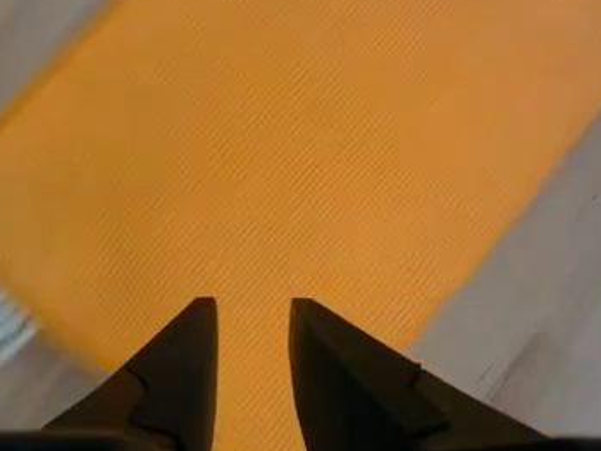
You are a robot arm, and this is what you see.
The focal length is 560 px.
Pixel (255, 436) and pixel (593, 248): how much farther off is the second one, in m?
About 0.060 m.

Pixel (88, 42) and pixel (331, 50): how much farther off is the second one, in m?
About 0.030 m.

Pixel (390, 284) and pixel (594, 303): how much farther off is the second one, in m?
About 0.038 m.

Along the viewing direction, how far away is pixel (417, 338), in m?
About 0.216 m.

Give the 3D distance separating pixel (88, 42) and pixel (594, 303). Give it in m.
About 0.220 m.

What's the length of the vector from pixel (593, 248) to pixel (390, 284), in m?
About 0.093 m.

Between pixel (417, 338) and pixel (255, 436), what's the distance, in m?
About 0.072 m.

